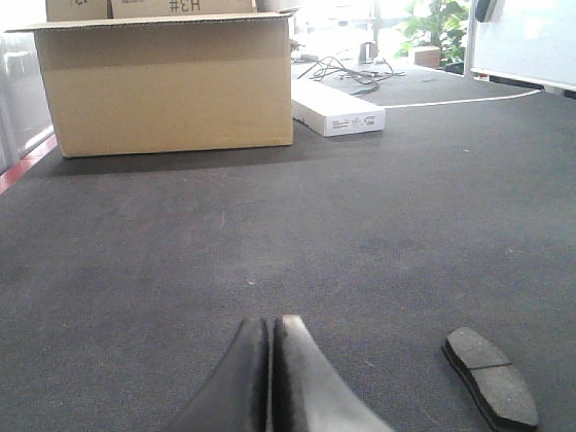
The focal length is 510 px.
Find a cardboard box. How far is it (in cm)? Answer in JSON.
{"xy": [164, 81], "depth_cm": 95.7}
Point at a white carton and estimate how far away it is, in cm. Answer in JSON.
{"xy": [337, 109], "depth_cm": 111.4}
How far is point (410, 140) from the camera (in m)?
1.015
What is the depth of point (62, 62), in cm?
92.9
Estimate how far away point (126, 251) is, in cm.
59.9
